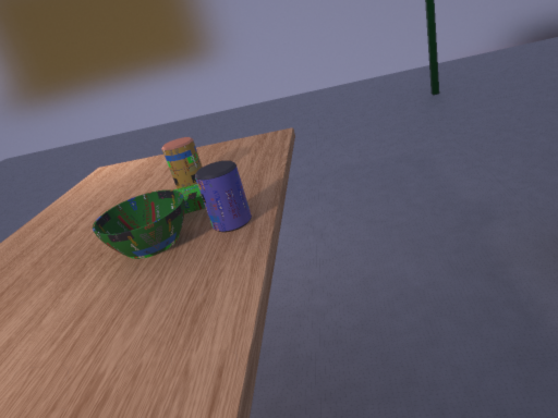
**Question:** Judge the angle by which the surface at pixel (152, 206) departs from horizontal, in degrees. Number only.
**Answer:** 69

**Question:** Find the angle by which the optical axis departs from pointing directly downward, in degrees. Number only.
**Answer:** 64

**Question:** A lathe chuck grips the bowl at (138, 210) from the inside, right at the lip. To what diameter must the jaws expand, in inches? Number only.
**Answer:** 6.1

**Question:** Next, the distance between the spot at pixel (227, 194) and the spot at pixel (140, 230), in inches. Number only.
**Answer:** 5.9

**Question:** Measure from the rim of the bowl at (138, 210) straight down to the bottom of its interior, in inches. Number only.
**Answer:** 2.7

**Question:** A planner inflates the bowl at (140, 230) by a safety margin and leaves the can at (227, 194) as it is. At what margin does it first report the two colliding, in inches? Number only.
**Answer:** 1.3

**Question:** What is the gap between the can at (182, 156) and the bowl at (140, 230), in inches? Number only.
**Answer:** 5.7

